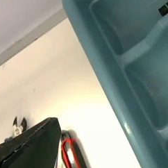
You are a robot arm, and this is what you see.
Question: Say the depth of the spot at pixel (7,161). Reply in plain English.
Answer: From the viewpoint of this photo, the spot at pixel (7,161) is 9.0 cm away.

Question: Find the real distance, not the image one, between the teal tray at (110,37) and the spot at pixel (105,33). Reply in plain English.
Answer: As the crow flies, the teal tray at (110,37) to the spot at pixel (105,33) is 0.9 cm.

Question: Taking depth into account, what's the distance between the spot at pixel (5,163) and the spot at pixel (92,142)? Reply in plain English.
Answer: Measured point to point, the spot at pixel (5,163) and the spot at pixel (92,142) are 37.5 cm apart.

